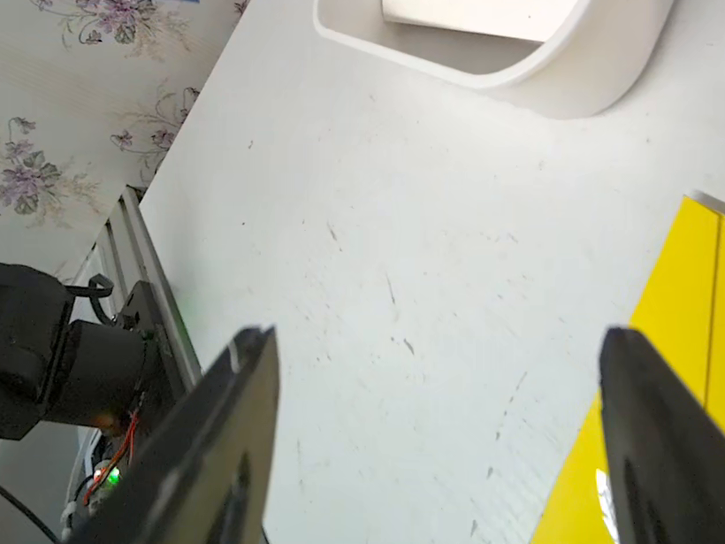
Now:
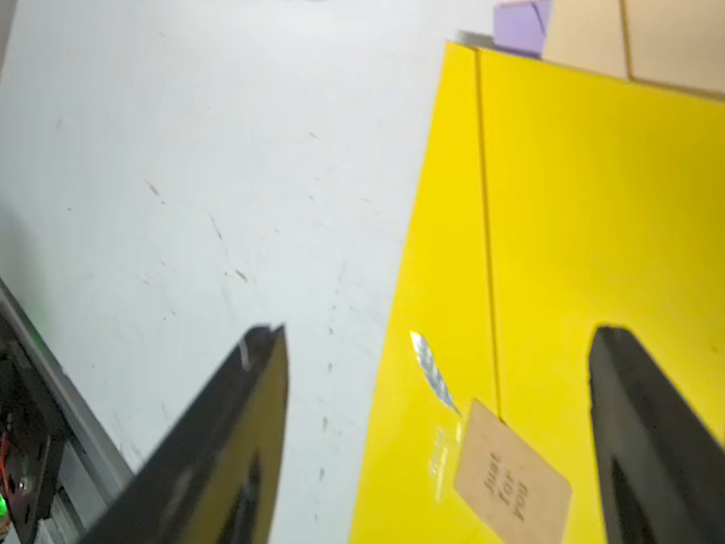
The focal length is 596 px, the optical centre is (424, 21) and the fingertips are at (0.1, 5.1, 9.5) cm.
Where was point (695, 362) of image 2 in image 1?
out of view
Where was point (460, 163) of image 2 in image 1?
[682, 319]
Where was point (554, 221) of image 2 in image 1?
out of view
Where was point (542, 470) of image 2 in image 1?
out of view
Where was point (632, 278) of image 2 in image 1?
out of view
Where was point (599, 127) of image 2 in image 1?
out of view
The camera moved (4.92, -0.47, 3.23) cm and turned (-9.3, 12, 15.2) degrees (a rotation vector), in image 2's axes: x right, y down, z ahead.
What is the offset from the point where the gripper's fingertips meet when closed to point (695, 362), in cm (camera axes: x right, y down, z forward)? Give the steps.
In image 1: out of view, so can't triangulate
Estimated depth ≈ 14.4 cm
Right of the camera ≈ 6.5 cm
Down from the camera ≈ 7.7 cm
From the fingertips = (right, down, depth) - fingertips = (6.5, 7.7, 14.4) - (0.1, 5.1, 9.5) = (6.4, 2.6, 4.9) cm
If I closed now, would that point be between the fingertips? no
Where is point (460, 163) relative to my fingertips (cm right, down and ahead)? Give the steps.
In image 1: (682, 319)
Lens distortion: small
With the camera's turn undone = (682, 319) rotated by (9.3, -12, -15.2) degrees = (583, 139)
Disparity in x = 583 - 460 = 123 px
Pixels from centre = 583 - 424 = 159 px
Depth = (focal length · move right - pixels from centre · move ahead) / disparity = (596 · 4.92 - 159 · 3.23) / 123 = (2932.32 - 513.57) / 123 = 2418.75 / 123 = 19.7 cm
Right of the camera ≈ 1.2 cm
Down from the camera ≈ 4.4 cm
From the fingertips = (right, down, depth) - fingertips = (1.2, 4.4, 19.7) - (0.1, 5.1, 9.5) = (1.1, -0.7, 10.2) cm
If I closed now, would that point be between the fingertips? no
